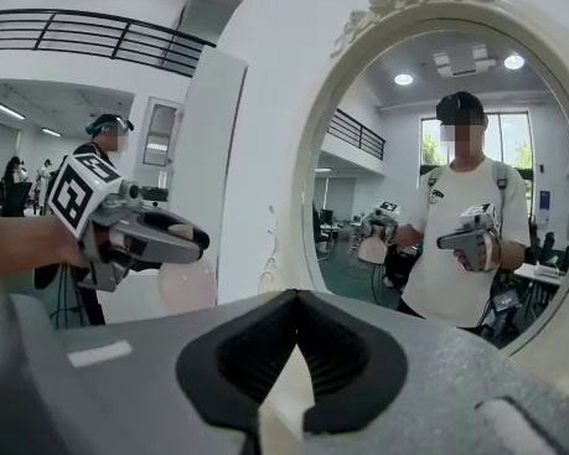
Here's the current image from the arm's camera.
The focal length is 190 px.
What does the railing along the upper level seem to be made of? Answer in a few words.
Dark-painted metal
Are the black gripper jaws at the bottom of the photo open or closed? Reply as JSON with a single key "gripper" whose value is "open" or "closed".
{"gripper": "closed"}
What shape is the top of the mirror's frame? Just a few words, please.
Rounded, like an arch
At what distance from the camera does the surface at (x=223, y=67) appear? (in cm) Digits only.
73.7
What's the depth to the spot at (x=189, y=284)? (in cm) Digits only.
21.2
